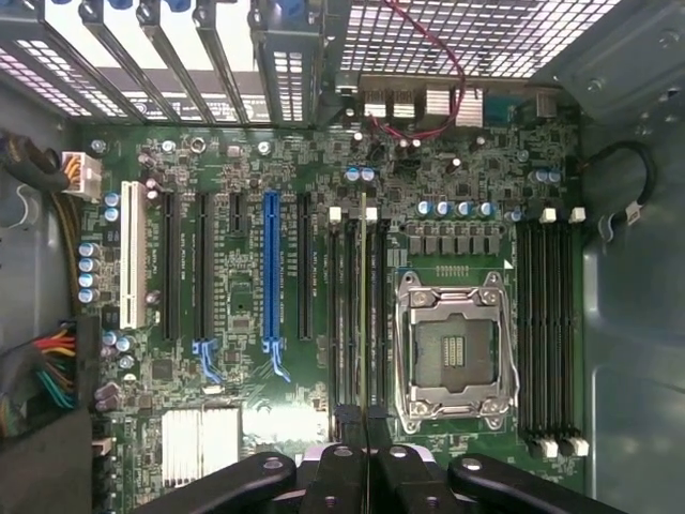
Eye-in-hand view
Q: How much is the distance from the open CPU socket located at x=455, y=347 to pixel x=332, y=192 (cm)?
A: 12.9 cm
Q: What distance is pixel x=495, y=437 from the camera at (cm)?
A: 27.9 cm
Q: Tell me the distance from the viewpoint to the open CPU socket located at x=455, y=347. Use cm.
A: 27.5 cm
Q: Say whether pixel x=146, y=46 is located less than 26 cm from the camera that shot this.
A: yes
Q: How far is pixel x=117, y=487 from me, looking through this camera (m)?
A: 0.257 m
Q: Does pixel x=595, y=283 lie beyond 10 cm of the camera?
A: yes
